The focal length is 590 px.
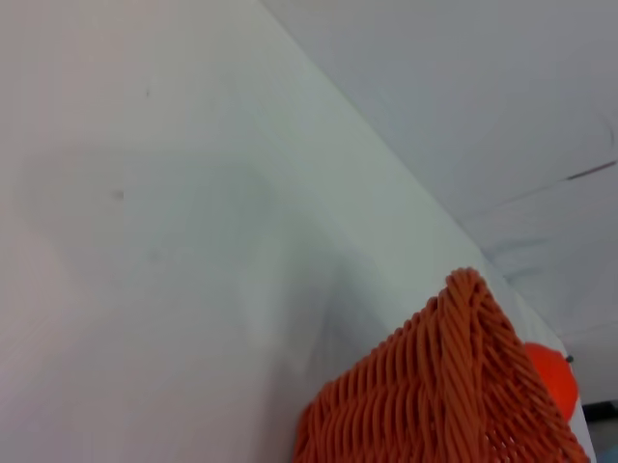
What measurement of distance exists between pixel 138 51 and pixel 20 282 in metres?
0.149

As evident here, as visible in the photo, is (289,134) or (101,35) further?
(289,134)

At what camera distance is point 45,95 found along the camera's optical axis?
0.245 metres

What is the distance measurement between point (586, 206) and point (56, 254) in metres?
0.532

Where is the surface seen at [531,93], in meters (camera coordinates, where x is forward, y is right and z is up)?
(0.492, 0.190, 0.117)

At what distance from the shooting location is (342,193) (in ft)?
1.420

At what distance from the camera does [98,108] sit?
266 millimetres

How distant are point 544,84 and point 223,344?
0.360m

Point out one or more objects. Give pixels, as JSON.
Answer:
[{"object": "orange", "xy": [552, 379]}]

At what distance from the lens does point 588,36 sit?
0.449 meters

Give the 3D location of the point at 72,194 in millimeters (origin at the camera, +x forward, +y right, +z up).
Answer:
(237, -92, 16)

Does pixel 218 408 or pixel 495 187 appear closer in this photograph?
pixel 218 408

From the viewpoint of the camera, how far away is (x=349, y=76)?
0.491 m

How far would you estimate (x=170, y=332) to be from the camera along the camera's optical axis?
0.251 metres

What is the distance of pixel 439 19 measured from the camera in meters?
0.445

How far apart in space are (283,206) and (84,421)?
0.608ft

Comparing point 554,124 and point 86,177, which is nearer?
point 86,177

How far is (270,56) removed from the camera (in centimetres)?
42.4
